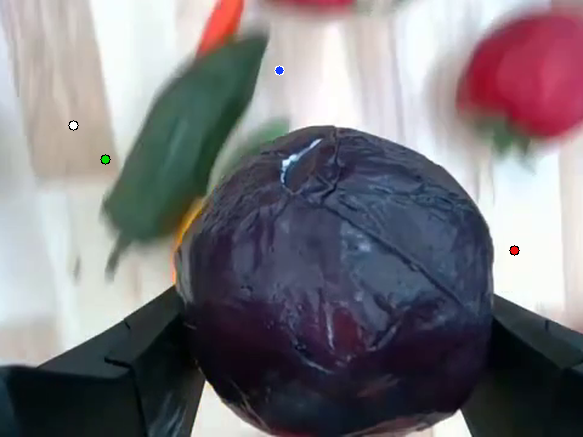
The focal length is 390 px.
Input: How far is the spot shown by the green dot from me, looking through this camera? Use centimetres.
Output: 21.6 cm
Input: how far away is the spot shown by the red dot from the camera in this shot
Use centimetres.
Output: 24.9 cm
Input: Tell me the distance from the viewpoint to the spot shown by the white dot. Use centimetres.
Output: 21.2 cm
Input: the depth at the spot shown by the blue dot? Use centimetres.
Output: 22.1 cm
